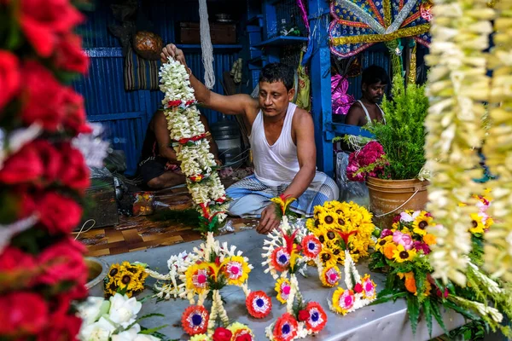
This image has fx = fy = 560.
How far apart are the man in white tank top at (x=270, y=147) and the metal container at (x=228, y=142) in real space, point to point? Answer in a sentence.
The distance separating the man in white tank top at (x=270, y=147) and the metal container at (x=228, y=142) is roughly 139 centimetres.
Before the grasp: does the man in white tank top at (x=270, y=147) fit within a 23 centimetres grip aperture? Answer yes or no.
No
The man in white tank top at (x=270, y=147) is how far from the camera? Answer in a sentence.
In camera coordinates, the man in white tank top at (x=270, y=147) has a depth of 264 centimetres.
